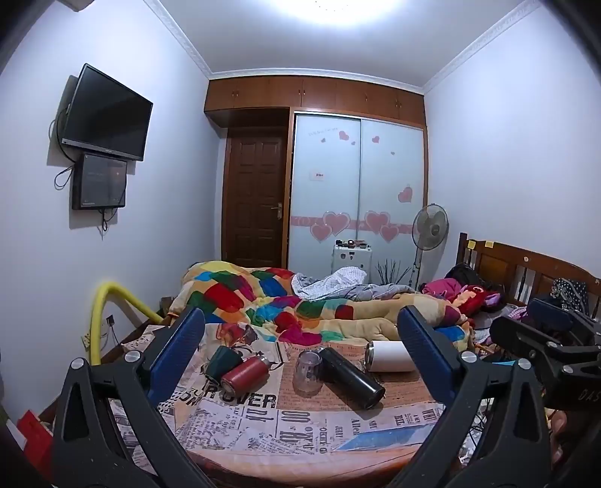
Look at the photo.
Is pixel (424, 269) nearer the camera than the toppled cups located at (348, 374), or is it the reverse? The toppled cups located at (348, 374).
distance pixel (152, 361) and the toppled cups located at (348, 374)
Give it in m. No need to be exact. 0.5 m.
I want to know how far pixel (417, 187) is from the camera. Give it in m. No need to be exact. 2.3 m.
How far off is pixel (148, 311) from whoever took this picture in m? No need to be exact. 1.3 m.
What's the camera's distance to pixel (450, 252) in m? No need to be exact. 1.8 m.
